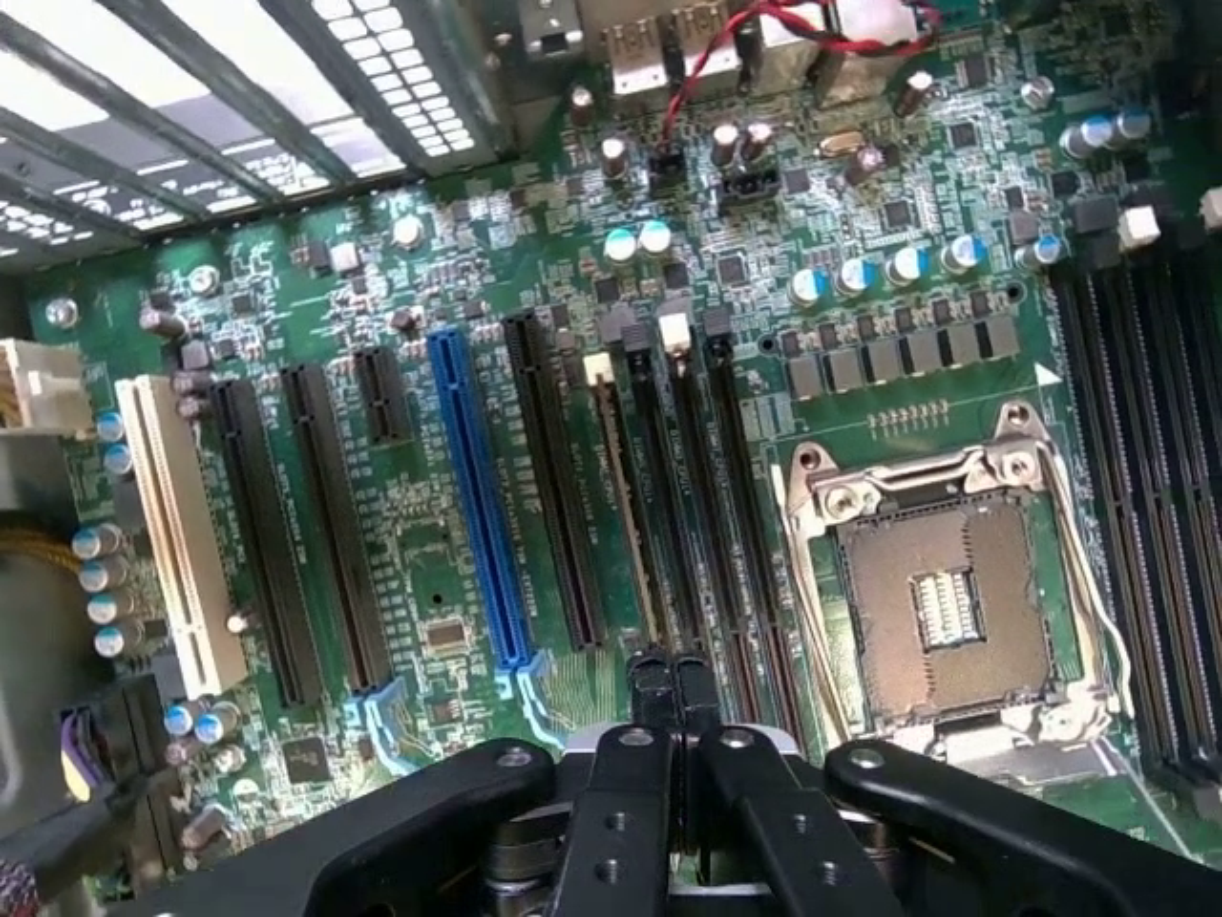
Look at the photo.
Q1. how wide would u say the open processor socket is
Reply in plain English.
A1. The breadth of the open processor socket is about 7.5 cm.

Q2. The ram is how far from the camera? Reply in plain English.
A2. In this image, the depth of the ram is roughly 20.0 cm.

